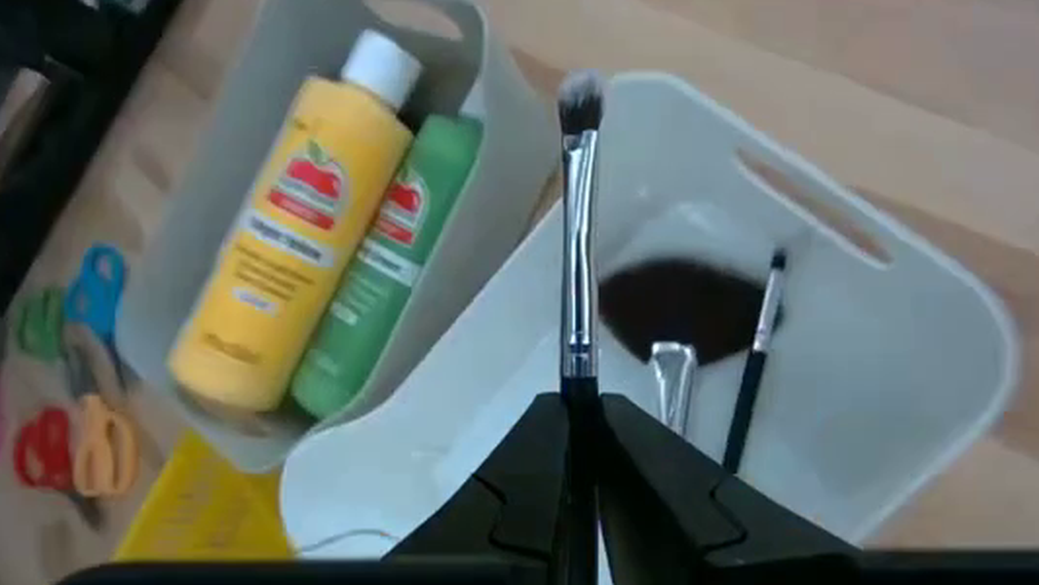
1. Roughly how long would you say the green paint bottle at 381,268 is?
Approximately 5.4 inches
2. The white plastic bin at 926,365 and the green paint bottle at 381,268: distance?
Approximately 7.9 inches
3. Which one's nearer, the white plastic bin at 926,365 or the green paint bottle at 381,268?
The white plastic bin
